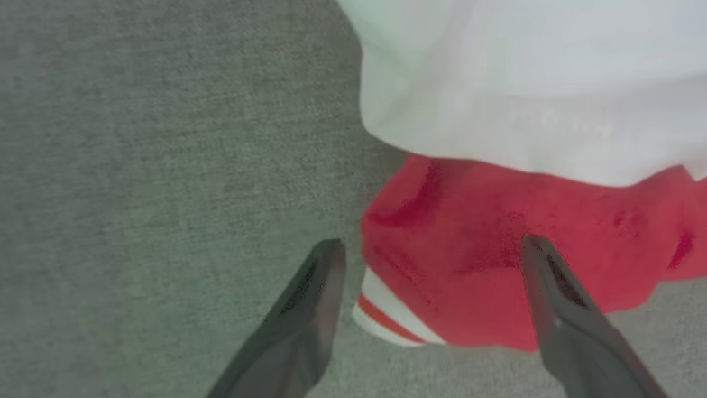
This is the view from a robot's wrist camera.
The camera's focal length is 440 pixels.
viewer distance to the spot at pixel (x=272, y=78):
11.5 centimeters.
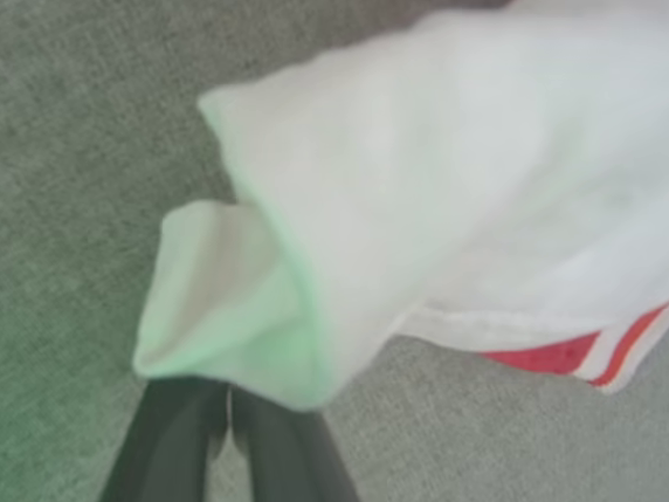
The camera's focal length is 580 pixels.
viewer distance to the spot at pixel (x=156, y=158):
8.9 centimeters.
